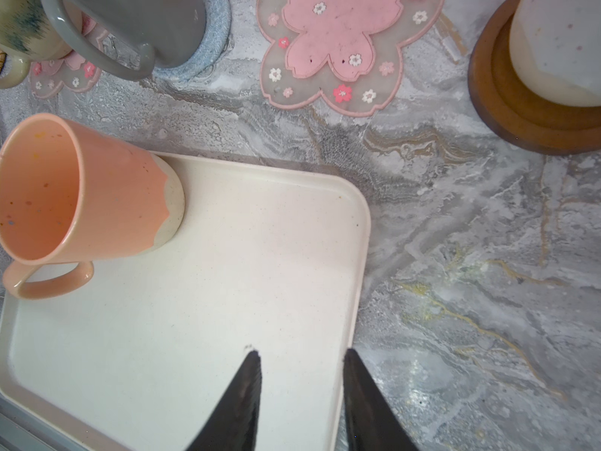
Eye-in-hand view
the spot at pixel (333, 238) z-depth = 7.8 inches
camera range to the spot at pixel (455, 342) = 6.9 inches
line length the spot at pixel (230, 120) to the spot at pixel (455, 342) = 9.7 inches
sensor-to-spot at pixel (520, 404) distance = 6.5 inches
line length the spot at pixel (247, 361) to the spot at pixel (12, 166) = 8.6 inches
